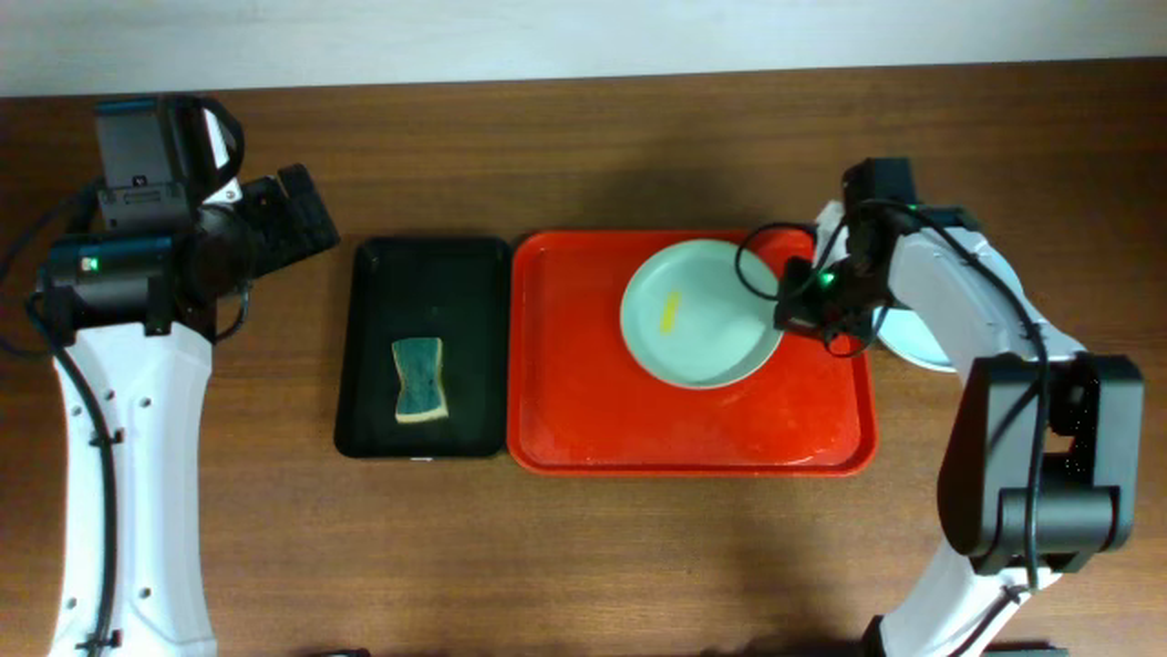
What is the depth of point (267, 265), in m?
0.622
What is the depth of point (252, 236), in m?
0.587
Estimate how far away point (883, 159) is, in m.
0.750
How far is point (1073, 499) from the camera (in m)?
0.491
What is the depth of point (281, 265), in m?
0.623
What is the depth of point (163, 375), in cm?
42.5
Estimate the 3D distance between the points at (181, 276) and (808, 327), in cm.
58.9
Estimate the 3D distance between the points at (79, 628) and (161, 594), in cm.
3.8
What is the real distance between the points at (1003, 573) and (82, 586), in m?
0.524
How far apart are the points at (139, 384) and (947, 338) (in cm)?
51.0
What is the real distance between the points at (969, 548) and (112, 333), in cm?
50.2
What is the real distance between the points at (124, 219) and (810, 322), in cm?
60.2
